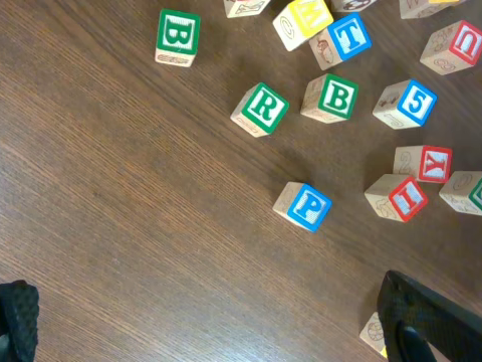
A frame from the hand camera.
Which of the two, the green block at (265, 109) or the wooden block at (453, 50), is closer to the gripper's fingertips right now?
(a) the wooden block (b) the green block
b
gripper needs to line up with the yellow block at (305, 18) — move left or right?
(a) right (b) left
a
After the gripper moves 160 millimeters in its pointing direction, are the fingertips short of the point level with the yellow block at (305, 18)?
(a) No (b) Yes
b
